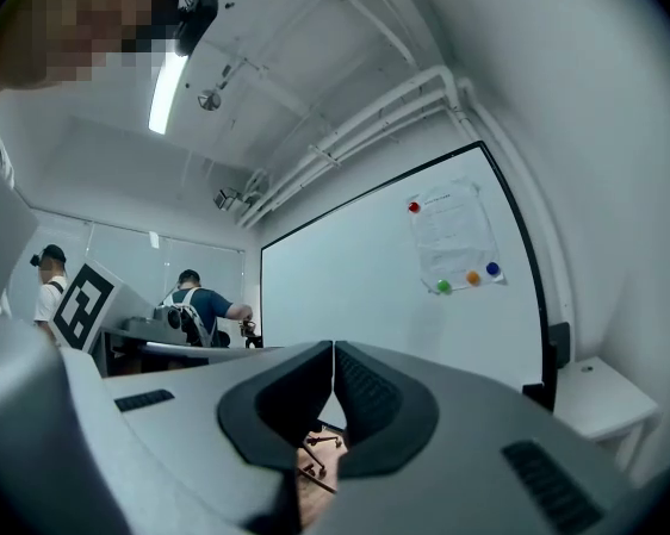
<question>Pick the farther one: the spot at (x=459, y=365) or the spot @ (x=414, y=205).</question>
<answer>the spot @ (x=414, y=205)</answer>
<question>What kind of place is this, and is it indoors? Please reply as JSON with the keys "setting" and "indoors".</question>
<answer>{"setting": "a white-walled workroom or lab", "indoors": true}</answer>
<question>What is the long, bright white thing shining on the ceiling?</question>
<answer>A ceiling light</answer>
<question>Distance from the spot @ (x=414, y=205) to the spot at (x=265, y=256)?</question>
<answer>0.85 meters</answer>
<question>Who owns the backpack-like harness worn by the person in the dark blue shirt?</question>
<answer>Can't tell from the photo</answer>
